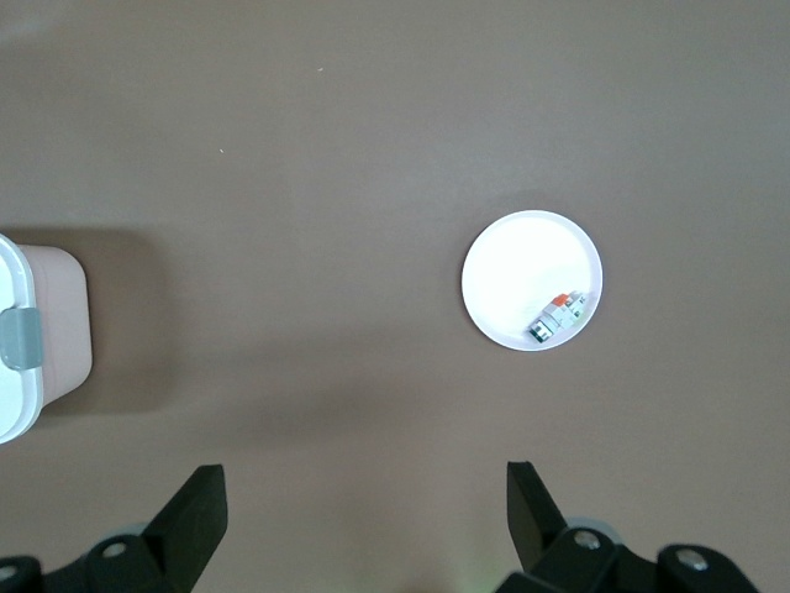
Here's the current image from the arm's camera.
Ignore everything else; how wide is the white plate?
Answer:
0.184 metres
